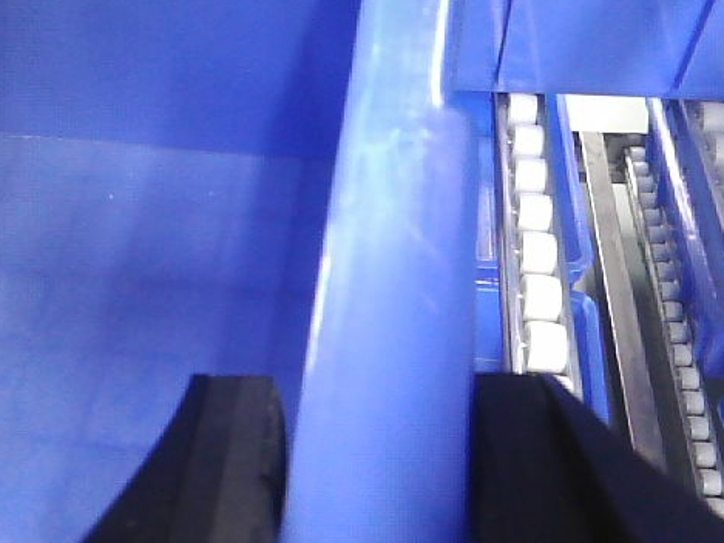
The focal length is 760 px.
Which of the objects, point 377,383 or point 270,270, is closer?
point 377,383

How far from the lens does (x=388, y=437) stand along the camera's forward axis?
9.7 cm

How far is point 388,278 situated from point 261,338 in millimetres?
182

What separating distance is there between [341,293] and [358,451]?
22 mm

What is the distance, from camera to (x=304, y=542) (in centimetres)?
9.1

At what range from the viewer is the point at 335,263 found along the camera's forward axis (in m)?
0.110

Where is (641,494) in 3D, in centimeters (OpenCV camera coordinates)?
(2.9, 2.3, 8.1)

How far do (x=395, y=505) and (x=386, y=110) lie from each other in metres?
0.061

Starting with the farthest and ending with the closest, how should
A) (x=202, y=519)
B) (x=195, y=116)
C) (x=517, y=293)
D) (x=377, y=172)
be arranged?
(x=517, y=293)
(x=195, y=116)
(x=377, y=172)
(x=202, y=519)

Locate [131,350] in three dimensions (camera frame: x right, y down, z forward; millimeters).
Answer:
(-84, 29, 283)

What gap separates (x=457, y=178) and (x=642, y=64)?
1.660 ft

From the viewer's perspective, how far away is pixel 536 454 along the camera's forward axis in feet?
0.310

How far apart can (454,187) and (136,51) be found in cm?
20.0

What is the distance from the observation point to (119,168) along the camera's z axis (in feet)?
1.050

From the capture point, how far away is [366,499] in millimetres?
93

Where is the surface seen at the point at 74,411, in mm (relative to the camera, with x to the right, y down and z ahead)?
(-100, 49, 273)

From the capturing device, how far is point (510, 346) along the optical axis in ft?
1.670

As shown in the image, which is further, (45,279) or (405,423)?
(45,279)

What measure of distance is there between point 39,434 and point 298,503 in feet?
0.676

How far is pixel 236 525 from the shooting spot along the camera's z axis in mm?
84

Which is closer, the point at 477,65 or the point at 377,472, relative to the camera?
the point at 377,472

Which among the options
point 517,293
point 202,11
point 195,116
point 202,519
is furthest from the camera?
point 517,293

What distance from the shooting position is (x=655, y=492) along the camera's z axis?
0.269ft
